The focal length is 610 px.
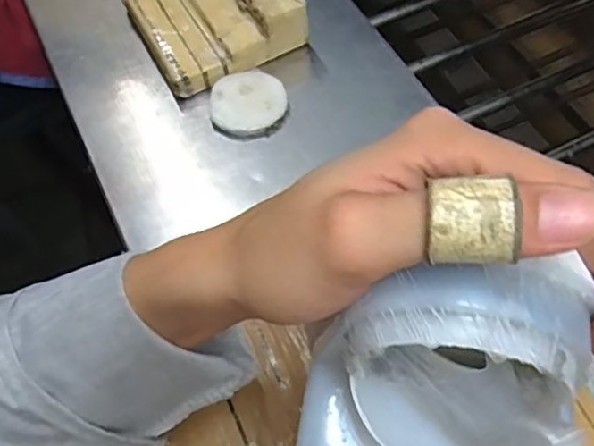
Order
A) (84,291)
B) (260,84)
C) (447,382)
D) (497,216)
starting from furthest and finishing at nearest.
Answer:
(260,84), (84,291), (447,382), (497,216)

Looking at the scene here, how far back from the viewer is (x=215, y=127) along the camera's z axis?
0.432 meters

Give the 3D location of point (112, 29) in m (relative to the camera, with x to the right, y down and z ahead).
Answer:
(-0.146, -0.154, 0.487)

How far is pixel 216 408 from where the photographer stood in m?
0.334

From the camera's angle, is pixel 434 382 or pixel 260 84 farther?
pixel 260 84

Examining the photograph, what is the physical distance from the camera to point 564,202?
14.2 cm

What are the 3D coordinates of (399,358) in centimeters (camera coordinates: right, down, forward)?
(3.3, 4.3, 19.5)

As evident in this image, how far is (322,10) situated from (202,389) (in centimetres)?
33.6

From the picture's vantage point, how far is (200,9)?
1.513ft

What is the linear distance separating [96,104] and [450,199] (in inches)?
14.38

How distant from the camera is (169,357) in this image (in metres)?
0.235

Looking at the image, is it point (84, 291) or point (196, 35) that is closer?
point (84, 291)

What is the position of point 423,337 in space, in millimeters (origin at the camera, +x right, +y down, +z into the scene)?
(33, 30, 157)

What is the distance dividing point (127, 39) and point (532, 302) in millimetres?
411

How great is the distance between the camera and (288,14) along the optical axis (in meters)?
0.440

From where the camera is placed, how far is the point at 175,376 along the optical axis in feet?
0.825

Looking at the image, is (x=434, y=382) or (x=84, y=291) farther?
(x=84, y=291)

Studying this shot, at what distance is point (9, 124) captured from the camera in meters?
0.601

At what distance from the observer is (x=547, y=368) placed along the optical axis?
0.513 ft

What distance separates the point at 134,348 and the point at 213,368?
0.155ft

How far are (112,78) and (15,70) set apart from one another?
0.152 metres

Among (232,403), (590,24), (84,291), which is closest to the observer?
(84,291)

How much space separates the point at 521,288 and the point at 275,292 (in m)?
0.066
